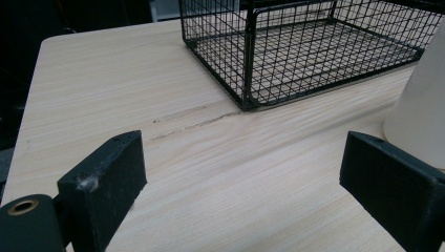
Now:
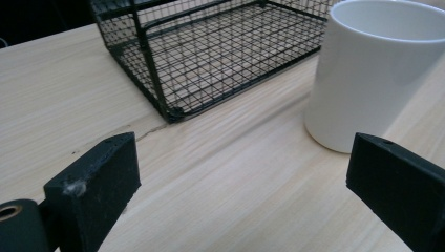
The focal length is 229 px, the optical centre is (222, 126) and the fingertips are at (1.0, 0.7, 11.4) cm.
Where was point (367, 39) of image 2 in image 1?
out of view
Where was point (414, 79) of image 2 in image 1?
out of view
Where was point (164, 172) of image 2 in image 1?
[239, 152]
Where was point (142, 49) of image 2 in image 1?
[246, 33]
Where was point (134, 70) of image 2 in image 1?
[211, 61]
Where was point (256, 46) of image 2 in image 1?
[329, 57]
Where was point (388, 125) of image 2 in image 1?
out of view
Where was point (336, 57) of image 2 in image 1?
out of view
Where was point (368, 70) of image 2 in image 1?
out of view
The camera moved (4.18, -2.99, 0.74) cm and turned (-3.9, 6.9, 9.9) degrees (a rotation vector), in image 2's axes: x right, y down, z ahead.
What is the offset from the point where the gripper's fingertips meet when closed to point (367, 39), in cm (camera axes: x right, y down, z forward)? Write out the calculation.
Match in image 1: out of view, so can't triangulate
Depth ≈ 12.6 cm
Right of the camera = (x - centre x) × depth / focal length = (367 - 222) × 12.6 / 229 = 8.0 cm
Down from the camera = (y - centre y) × depth / focal length = (39 - 126) × 12.6 / 229 = -4.8 cm
Offset = (right, down, depth) - fingertips = (8.0, -4.8, 12.6) - (1.0, 0.7, 11.4) = (7.0, -5.5, 1.2) cm
If I closed now, would that point be between the fingertips? no
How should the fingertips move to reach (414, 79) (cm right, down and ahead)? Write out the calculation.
Match in image 1: out of view, so can't triangulate
Depth ≈ 13.4 cm
Right of the camera ≈ 11.4 cm
Down from the camera ≈ -2.8 cm
Offset = (right, down, depth) - fingertips = (11.4, -2.8, 13.4) - (1.0, 0.7, 11.4) = (10.4, -3.5, 2.0) cm
If I closed now, would that point be between the fingertips? no
